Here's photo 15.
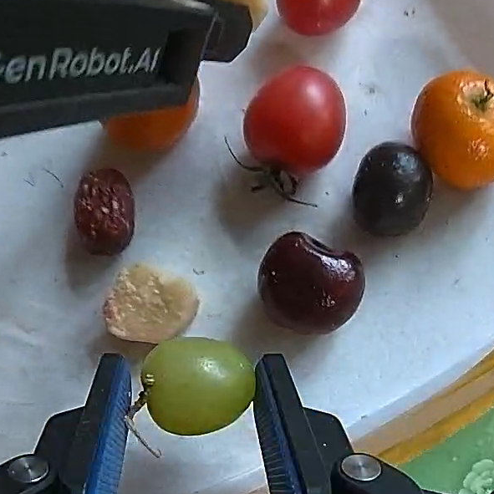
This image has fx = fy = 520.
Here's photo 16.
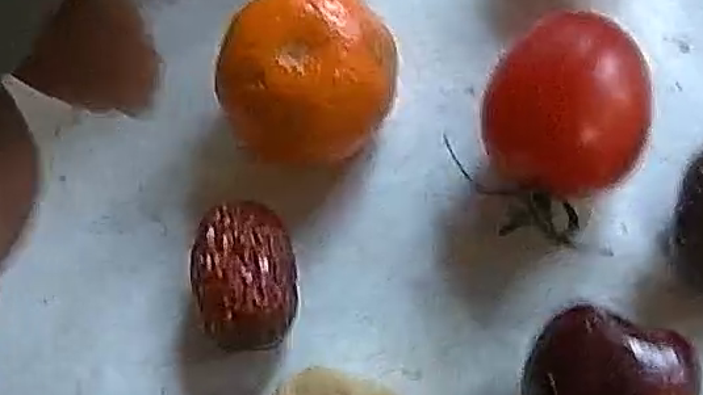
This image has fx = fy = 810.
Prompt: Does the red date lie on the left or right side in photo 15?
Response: left

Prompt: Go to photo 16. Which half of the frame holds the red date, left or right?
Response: left

